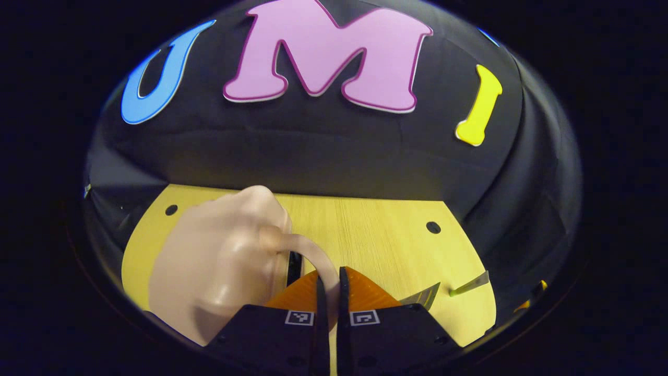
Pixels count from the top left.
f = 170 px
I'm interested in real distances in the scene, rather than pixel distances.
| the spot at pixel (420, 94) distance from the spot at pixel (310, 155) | 27.1 cm |
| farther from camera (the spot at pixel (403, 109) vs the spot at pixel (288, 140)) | the spot at pixel (288, 140) |
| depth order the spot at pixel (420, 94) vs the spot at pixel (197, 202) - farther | the spot at pixel (197, 202) |
